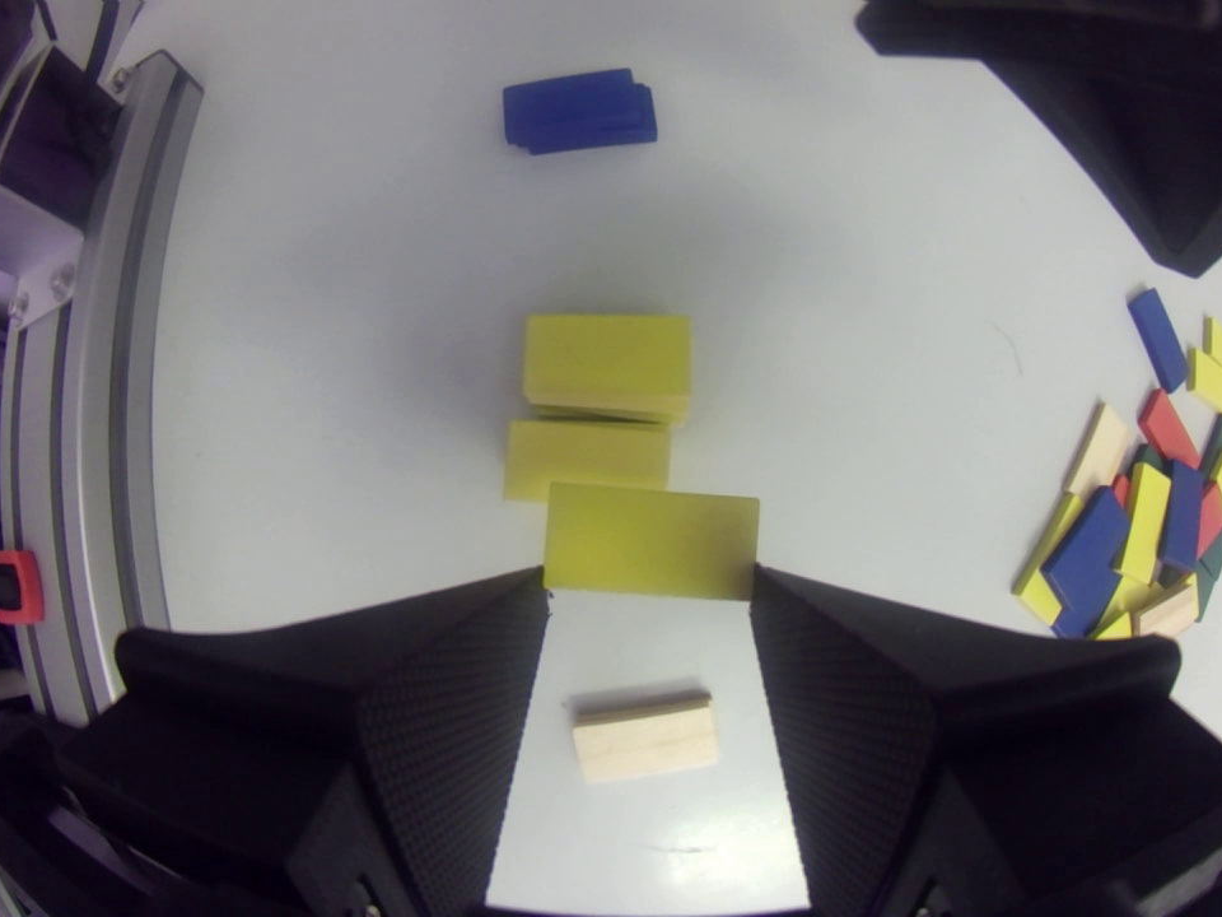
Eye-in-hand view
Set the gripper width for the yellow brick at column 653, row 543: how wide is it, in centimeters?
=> 2.5 centimeters
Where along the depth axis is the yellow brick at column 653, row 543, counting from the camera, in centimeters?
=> 13.9 centimeters
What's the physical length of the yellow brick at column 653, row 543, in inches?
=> 2.0 inches
